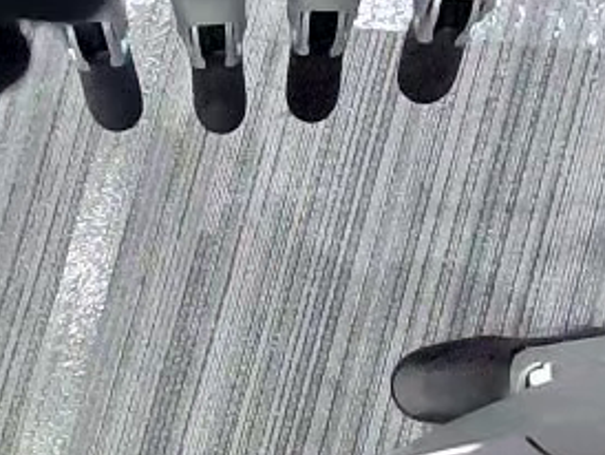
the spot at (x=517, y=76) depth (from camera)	0.588 metres
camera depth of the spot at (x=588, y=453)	0.154 metres
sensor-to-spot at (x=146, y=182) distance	0.618 metres
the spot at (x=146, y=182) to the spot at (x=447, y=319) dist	0.291 metres
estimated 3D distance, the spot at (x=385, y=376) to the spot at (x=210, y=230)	0.194 metres
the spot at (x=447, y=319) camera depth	0.568 metres
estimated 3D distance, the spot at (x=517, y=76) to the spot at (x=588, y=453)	0.481 metres
